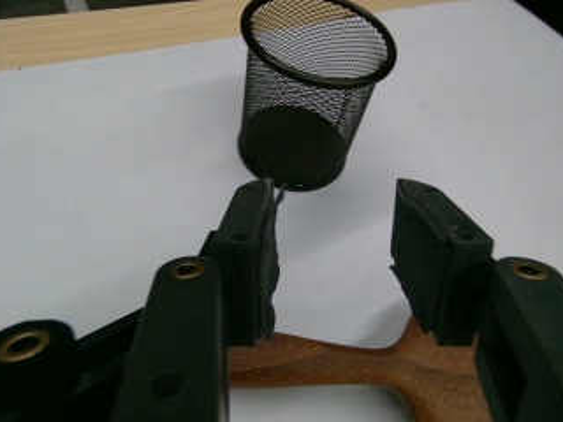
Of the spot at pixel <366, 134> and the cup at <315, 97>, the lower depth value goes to the cup at <315, 97>.
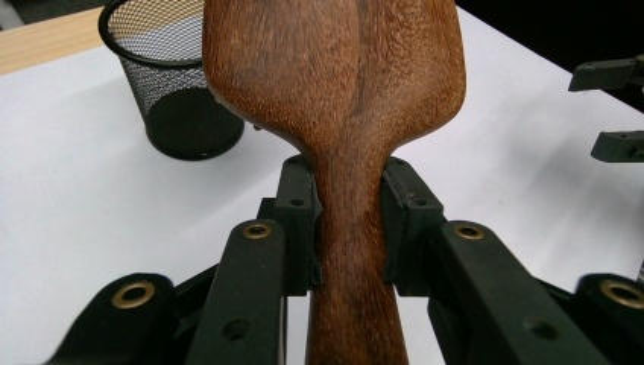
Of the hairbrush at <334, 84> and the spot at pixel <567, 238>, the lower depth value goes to the hairbrush at <334, 84>.
